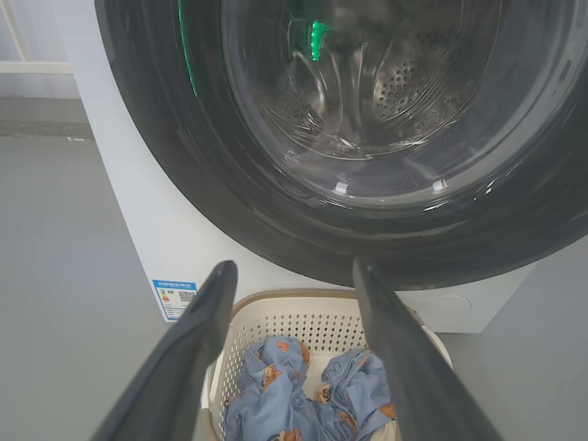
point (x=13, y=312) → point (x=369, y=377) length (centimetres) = 63.7
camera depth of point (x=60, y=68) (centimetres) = 97.7
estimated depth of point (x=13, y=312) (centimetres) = 55.6
